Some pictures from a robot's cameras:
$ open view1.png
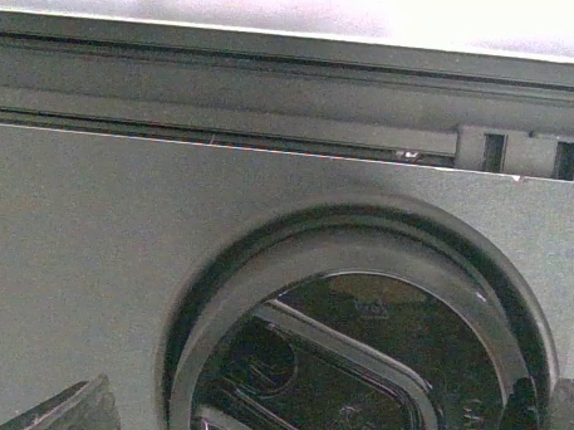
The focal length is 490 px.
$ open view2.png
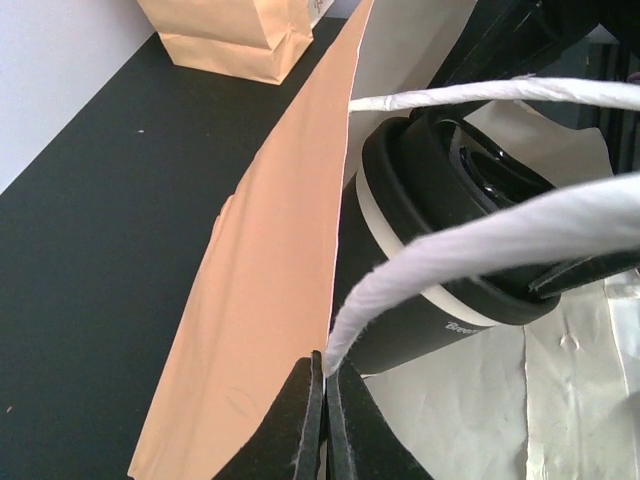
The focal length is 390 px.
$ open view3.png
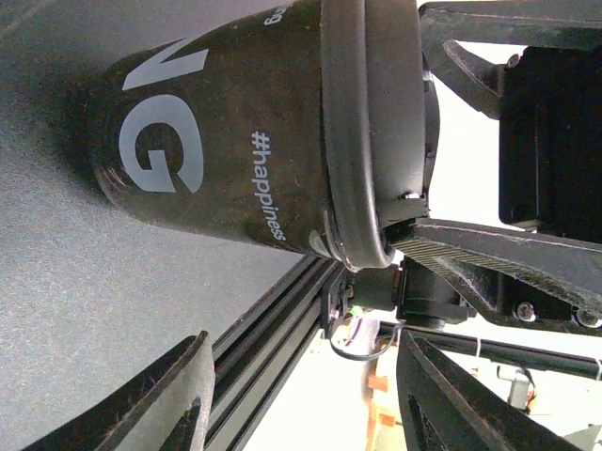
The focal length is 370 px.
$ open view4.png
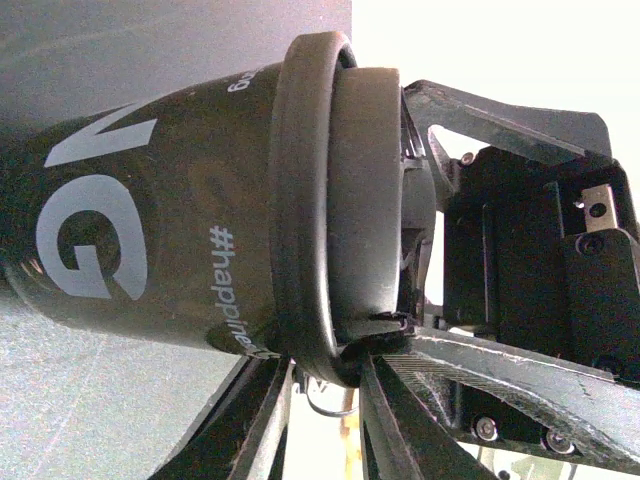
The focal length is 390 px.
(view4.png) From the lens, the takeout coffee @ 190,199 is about 80 millimetres away.
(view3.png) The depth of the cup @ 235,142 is 88 millimetres.
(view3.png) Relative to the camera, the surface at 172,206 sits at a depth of 107 millimetres.
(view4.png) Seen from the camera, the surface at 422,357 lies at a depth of 85 millimetres.
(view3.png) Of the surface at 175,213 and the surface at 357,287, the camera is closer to the surface at 175,213.
